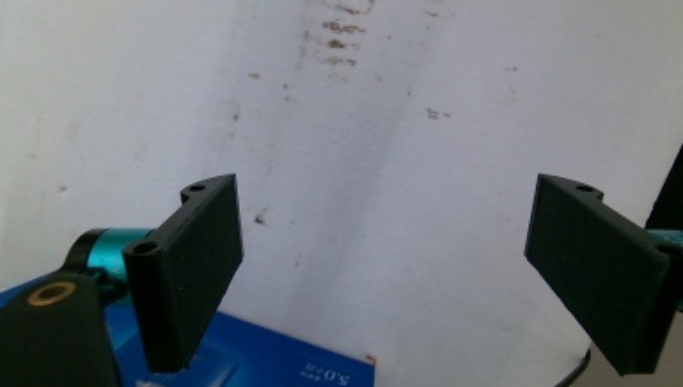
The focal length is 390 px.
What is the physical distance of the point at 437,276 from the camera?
11.01 inches

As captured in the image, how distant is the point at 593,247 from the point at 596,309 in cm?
1.3

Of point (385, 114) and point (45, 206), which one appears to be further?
point (45, 206)

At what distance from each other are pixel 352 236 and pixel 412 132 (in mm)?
86

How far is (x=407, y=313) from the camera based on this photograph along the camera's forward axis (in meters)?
0.29

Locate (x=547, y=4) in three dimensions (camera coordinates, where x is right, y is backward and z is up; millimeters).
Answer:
(129, -235, 119)

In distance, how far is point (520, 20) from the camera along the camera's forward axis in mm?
238

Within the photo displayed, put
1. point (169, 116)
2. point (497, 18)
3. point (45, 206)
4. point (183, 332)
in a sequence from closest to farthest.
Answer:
point (183, 332) < point (497, 18) < point (169, 116) < point (45, 206)

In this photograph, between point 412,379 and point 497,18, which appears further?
point 412,379

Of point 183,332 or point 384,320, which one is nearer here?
point 183,332

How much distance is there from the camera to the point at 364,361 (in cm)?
30.0

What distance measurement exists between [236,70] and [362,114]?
0.301 ft

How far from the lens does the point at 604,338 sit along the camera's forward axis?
78 millimetres

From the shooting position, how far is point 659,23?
0.755ft

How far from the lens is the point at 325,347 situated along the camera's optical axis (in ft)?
0.99

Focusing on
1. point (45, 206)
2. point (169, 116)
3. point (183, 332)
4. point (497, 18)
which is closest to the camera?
point (183, 332)

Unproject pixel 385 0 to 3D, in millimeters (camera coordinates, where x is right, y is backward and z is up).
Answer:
(29, -245, 124)

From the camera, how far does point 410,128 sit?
0.26 metres

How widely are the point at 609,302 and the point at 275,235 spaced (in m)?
0.23

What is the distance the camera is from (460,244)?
273 millimetres

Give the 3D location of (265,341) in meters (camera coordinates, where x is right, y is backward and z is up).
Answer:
(-0.056, -0.286, -0.109)

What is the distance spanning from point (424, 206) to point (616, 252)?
0.20m

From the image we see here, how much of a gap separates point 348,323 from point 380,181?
0.11 meters
